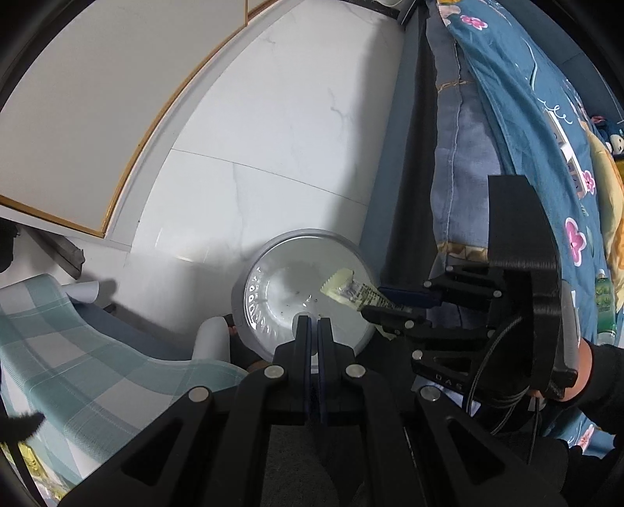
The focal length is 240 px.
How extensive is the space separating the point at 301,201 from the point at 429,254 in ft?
1.191

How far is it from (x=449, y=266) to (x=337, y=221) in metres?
0.422

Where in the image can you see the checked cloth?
[78,351]

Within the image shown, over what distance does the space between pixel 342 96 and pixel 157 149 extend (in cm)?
57.2

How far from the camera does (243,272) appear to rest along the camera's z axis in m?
0.317

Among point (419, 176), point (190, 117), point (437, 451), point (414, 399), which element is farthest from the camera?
point (190, 117)

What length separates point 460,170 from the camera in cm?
21.9

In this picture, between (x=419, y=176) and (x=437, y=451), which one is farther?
(x=419, y=176)

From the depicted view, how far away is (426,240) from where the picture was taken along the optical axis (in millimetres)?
319

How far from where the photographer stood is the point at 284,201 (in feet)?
1.893

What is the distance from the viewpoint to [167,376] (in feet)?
0.849

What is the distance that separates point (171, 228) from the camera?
527mm

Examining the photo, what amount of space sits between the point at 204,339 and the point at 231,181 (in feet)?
1.265

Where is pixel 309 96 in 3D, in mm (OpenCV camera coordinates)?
(-6, -522, 609)

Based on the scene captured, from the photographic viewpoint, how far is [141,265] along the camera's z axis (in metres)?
0.507

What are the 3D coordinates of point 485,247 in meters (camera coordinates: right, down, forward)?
(0.170, -0.018, 0.189)

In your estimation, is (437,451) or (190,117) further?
(190,117)

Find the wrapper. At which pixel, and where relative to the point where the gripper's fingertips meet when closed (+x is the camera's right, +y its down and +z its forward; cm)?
(349,291), offset (3.5, -1.2, 8.5)

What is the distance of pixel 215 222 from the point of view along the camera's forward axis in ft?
1.796
